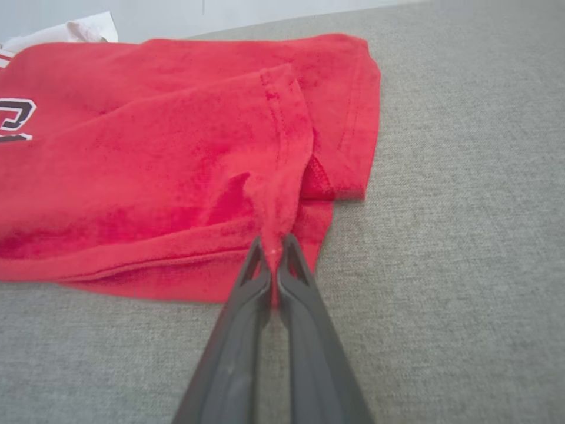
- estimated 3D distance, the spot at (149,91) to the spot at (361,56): 13.0 centimeters
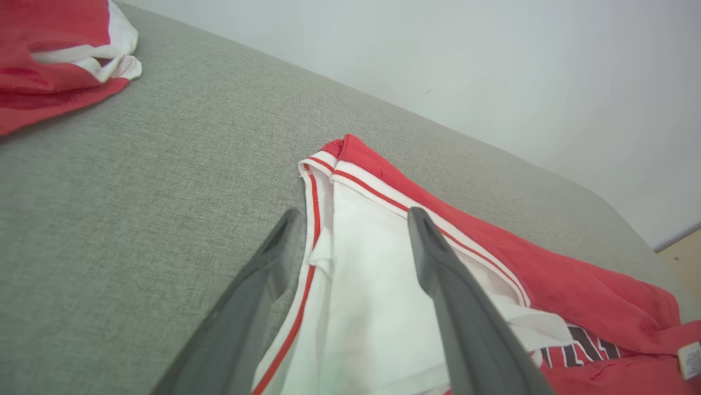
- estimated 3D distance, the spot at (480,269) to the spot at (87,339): 22.5 centimeters
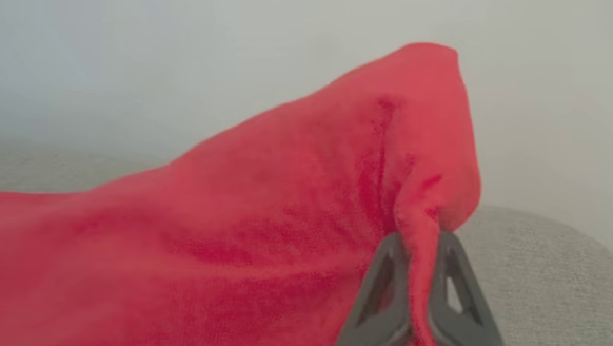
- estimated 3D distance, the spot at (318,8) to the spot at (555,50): 16.3 centimeters
